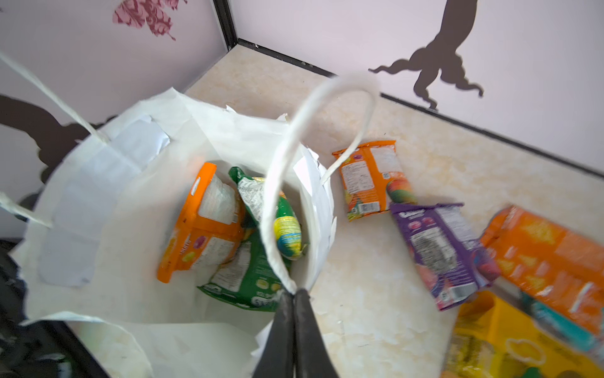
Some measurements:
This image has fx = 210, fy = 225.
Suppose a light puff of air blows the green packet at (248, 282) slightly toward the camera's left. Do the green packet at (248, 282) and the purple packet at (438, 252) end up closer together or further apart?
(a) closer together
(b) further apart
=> (b)
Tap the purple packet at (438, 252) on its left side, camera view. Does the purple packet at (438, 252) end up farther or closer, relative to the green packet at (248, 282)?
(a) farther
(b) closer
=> (a)
